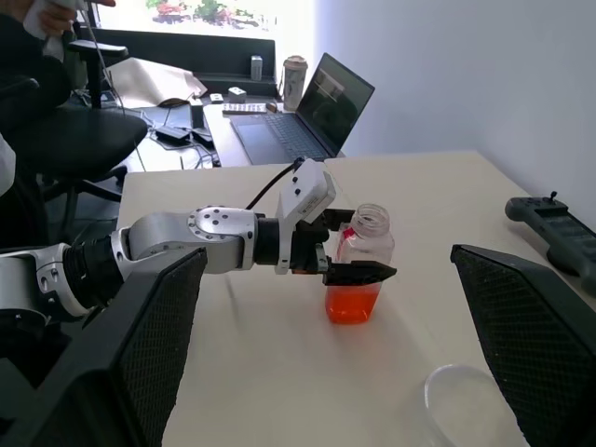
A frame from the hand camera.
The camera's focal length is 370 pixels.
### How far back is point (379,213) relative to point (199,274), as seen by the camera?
It's 26.8 centimeters farther away.

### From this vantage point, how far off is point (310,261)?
Roughly 36.1 centimeters from the viewpoint.

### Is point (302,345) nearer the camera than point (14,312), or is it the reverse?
Point (14,312) is closest.

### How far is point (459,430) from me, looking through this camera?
Its depth is about 35.5 centimeters.

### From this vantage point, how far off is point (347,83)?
About 105.5 centimeters from the camera.

